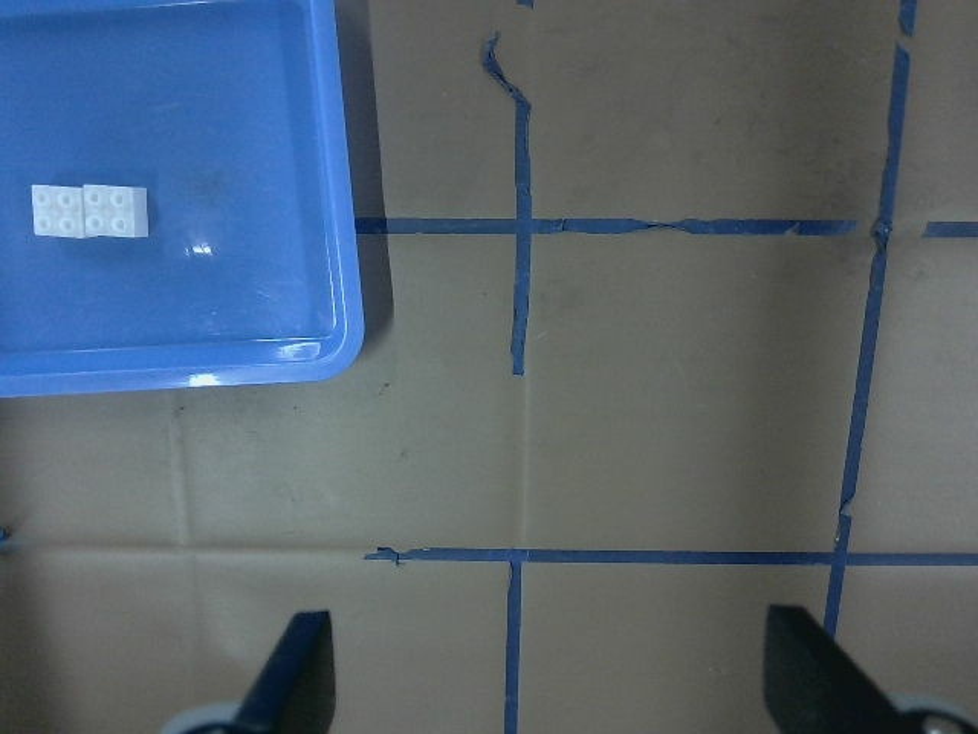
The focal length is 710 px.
Give the lateral move that would center the gripper on the blocks at (89, 211). Should be 10.7 in left.
Give the lateral move that would center the gripper on the tray at (229, 308). Should be 7.6 in left.
Give me the range from the camera to the tray at (229, 308). Somewhere near 19.2 in.
Looking down the gripper's axis, how far ahead of the tips is the blocks at (89, 211)? Approximately 12.2 in.
